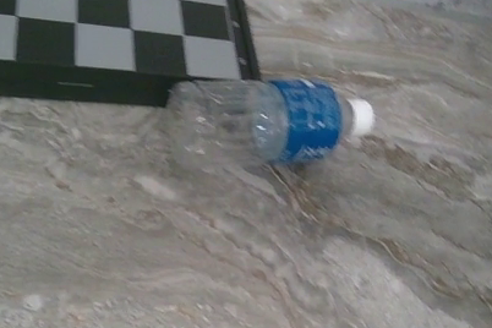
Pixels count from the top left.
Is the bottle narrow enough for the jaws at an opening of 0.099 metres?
yes
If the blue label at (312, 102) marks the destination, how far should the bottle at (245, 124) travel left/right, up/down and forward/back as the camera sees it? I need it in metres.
0.049 to the right, then 0.019 up, then 0.015 forward
